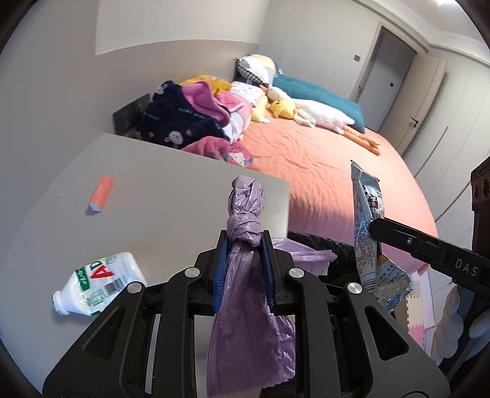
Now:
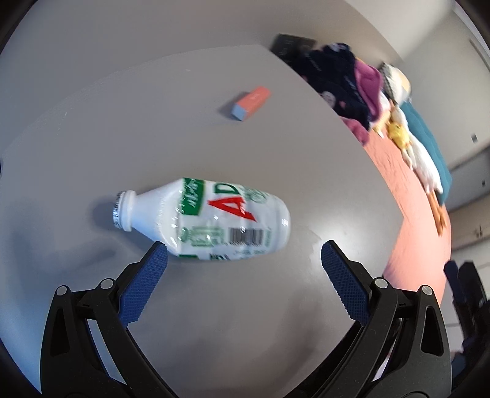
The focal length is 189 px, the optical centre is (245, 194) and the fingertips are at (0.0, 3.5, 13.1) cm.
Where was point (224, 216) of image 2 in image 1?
[100, 281]
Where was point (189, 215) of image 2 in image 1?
[86, 290]
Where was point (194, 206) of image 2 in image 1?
[86, 283]
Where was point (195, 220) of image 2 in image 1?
[90, 291]
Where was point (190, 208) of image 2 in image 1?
[85, 286]
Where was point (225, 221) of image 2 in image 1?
[102, 283]
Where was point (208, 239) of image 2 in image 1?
[98, 298]
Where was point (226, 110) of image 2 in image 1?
[89, 210]
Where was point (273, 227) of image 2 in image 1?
[124, 273]
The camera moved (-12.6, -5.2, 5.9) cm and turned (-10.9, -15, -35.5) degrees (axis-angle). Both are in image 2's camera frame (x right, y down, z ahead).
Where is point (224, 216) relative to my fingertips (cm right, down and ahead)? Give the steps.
In image 1: (100, 281)
Lens distortion: too large to triangulate
Depth by eye ≈ 14.2 cm
Right of the camera = (x - centre x) × depth / focal length = (224 - 245) × 14.2 / 189 = -1.6 cm
Down from the camera = (y - centre y) × depth / focal length = (216 - 194) × 14.2 / 189 = 1.7 cm
Offset = (right, down, depth) - fingertips = (-1.6, 1.7, 14.2) - (0.0, 3.5, 13.1) = (-1.6, -1.8, 1.1) cm
Is that point where the fingertips would close? no
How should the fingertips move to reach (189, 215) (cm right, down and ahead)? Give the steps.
In image 1: (86, 290)
Lens distortion: too large to triangulate
Depth by eye ≈ 13.8 cm
Right of the camera = (x - centre x) × depth / focal length = (189 - 245) × 13.8 / 189 = -4.1 cm
Down from the camera = (y - centre y) × depth / focal length = (215 - 194) × 13.8 / 189 = 1.5 cm
Offset = (right, down, depth) - fingertips = (-4.1, 1.5, 13.8) - (0.0, 3.5, 13.1) = (-4.1, -2.0, 0.7) cm
Is that point where the fingertips would close? maybe
